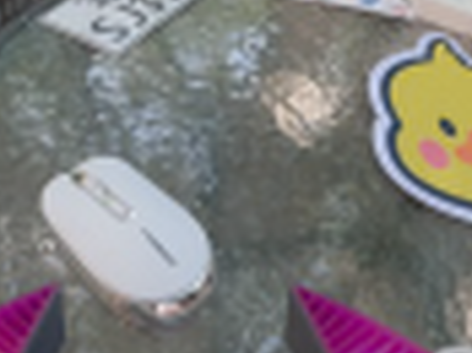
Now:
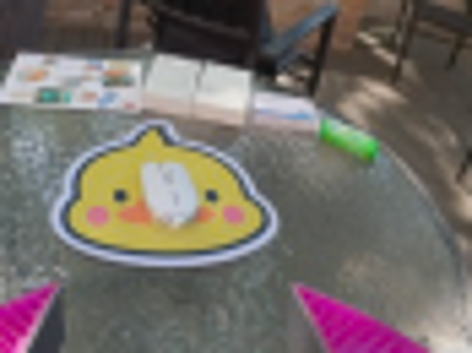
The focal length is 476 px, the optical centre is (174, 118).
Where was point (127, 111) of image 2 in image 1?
[397, 16]
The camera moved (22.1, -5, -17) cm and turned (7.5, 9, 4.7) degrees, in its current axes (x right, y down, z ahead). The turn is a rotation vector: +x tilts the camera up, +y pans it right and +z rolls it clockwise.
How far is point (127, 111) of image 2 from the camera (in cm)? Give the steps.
In image 1: (397, 16)
Lens distortion: too large to triangulate
Depth by eye ~ 66.8 cm
